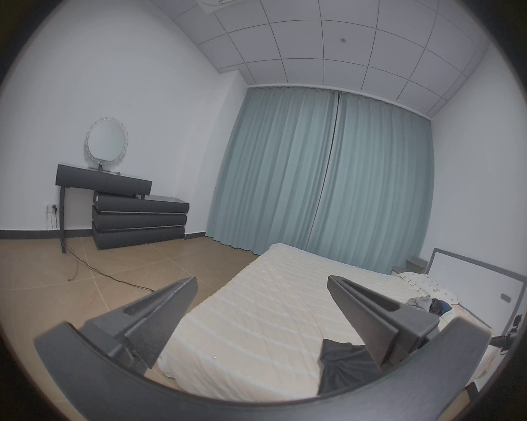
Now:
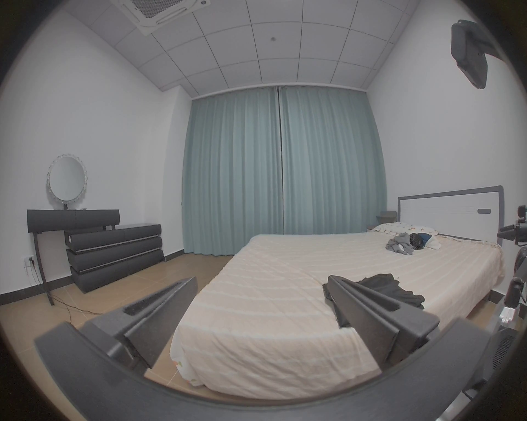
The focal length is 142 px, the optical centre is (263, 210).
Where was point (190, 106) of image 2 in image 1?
[245, 93]
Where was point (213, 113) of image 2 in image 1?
[266, 106]
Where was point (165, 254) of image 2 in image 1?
[186, 232]
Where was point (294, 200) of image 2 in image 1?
[327, 217]
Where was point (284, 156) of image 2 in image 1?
[330, 169]
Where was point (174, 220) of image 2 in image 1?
[203, 202]
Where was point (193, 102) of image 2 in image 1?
[249, 90]
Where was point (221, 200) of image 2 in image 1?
[253, 196]
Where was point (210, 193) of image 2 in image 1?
[245, 186]
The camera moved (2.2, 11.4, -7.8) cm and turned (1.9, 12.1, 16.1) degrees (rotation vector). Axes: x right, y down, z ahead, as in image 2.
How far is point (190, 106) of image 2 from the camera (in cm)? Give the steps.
Match in image 1: (245, 93)
Lens distortion: too large to triangulate
Depth ~ 214.6 cm
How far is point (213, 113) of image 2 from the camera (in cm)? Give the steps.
Match in image 1: (266, 106)
Lens distortion: too large to triangulate
Depth ~ 212.2 cm
